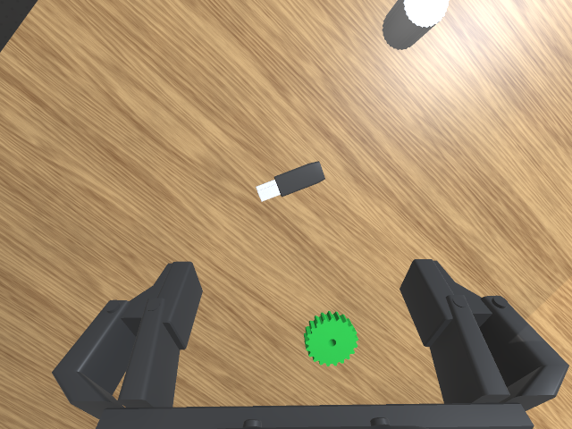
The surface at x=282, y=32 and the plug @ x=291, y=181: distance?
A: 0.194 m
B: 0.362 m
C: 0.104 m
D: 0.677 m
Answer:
C
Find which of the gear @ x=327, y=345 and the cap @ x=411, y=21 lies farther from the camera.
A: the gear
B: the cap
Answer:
A
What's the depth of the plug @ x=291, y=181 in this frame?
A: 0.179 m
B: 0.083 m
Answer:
A
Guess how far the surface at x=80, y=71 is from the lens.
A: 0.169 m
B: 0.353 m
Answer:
A
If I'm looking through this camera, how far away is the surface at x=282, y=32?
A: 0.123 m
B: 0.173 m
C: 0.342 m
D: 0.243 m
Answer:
B
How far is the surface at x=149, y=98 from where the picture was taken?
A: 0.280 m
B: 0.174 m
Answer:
B
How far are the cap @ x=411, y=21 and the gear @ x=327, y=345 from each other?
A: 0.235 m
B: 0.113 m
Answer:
A
